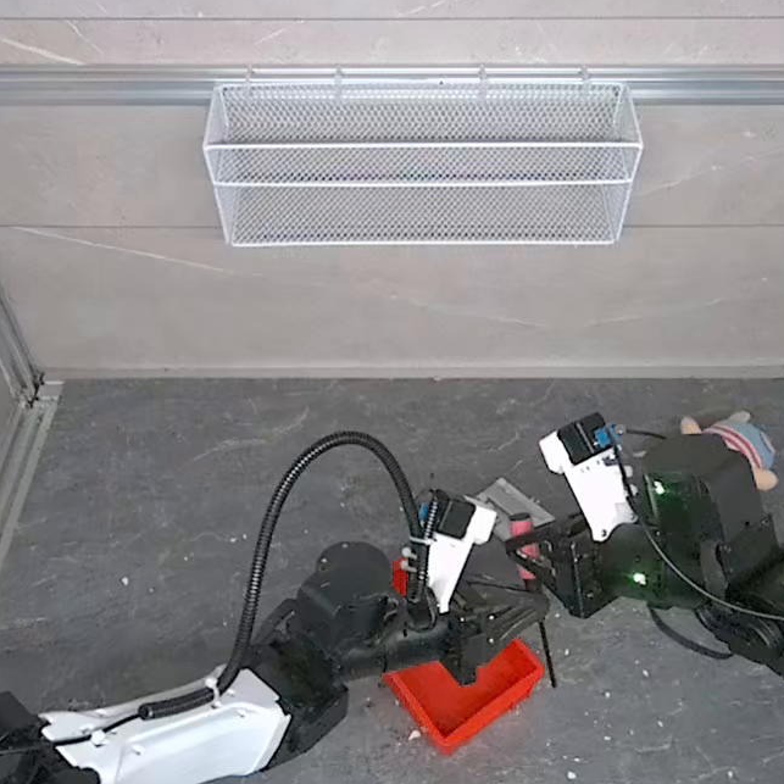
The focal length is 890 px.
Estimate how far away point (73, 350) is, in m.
1.248
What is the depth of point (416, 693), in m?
0.881
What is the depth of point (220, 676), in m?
0.597
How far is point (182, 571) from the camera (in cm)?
103.9
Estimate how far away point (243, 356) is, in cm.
125.6
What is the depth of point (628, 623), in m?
0.988
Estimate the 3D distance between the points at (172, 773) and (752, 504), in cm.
40.6
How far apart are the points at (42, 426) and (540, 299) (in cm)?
69.6
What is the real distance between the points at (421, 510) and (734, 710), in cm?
45.0
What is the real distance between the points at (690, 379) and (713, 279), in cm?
15.7
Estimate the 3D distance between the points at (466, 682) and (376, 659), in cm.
7.5
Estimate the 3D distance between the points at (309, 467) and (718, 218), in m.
0.708
